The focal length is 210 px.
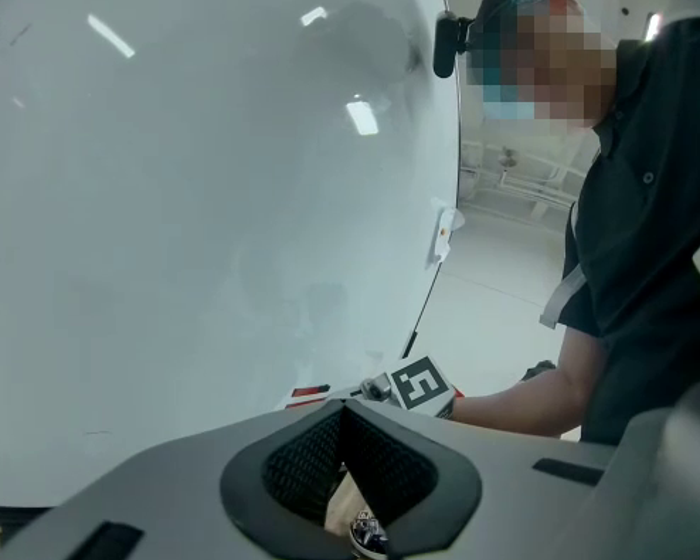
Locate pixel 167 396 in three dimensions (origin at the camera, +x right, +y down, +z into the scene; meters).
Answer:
(-0.110, 0.069, 0.094)

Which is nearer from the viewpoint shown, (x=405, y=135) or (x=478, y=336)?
(x=405, y=135)

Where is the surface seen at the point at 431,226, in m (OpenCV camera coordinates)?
(0.213, -0.142, 0.538)

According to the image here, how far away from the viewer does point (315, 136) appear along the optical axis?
0.456 feet

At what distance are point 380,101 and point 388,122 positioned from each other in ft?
0.100

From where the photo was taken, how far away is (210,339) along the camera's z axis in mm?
115

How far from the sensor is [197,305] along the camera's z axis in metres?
0.104

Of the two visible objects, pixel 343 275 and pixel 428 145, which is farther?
pixel 428 145

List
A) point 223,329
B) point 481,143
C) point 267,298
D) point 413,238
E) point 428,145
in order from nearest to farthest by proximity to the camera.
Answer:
point 223,329
point 267,298
point 428,145
point 413,238
point 481,143

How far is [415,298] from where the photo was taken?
0.664 m

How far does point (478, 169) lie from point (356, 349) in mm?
2362

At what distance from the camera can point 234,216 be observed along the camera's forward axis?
0.110 metres

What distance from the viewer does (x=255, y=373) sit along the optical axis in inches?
6.26

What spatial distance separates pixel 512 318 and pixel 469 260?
780 millimetres

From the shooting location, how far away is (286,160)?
127 millimetres

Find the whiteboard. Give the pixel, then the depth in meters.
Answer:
(172, 186), 0.076 meters

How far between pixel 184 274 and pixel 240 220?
4.3cm

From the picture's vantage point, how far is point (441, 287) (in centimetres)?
226.2
